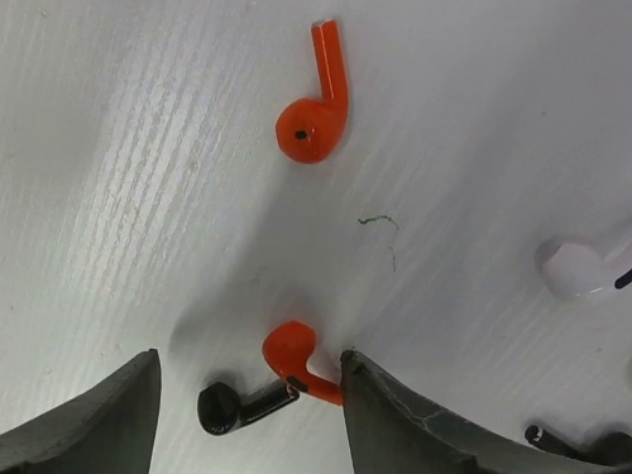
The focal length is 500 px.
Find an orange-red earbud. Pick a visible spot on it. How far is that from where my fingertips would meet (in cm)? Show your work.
Where the fingertips would meet: pixel (250, 360), depth ≈ 14.9 cm
Orange-red earbud: pixel (311, 125), depth ≈ 11.7 cm
Forward = object depth − fingertip depth = 11.7 − 14.9 = -3.2 cm
Right of the fingertips ≈ 1.5 cm
Down from the fingertips ≈ -5.9 cm
Total distance = √(forward² + right² + down²) = √((-3.2)² + 1.5² + (-5.9)²) = 6.9 cm
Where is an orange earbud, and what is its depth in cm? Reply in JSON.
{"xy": [288, 346], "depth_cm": 14.5}
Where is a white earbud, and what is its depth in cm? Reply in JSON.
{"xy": [575, 272], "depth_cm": 12.2}
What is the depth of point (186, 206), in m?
0.140
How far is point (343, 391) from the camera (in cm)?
14.4
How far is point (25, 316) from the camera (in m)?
0.164
